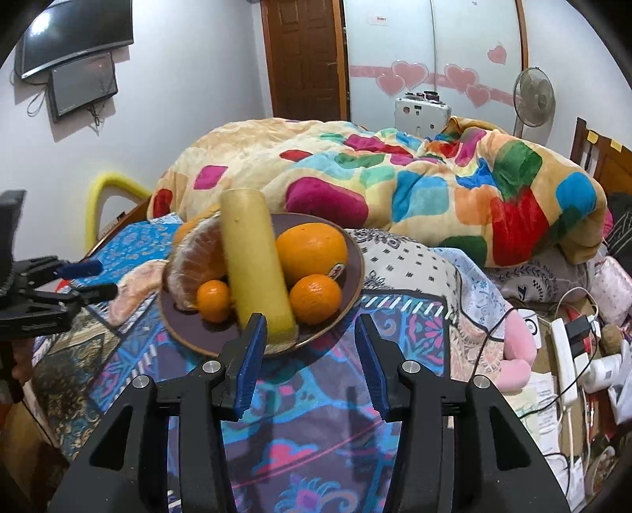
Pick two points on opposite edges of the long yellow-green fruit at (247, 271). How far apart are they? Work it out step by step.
Actual size: about 3.5 cm
Edge pixels: (228, 276), (280, 264)
Size in the image = sqrt((280 - 228)^2 + (276 - 264)^2) = 53 px
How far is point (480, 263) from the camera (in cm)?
37.5
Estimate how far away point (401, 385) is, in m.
0.07
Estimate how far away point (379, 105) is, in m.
1.59
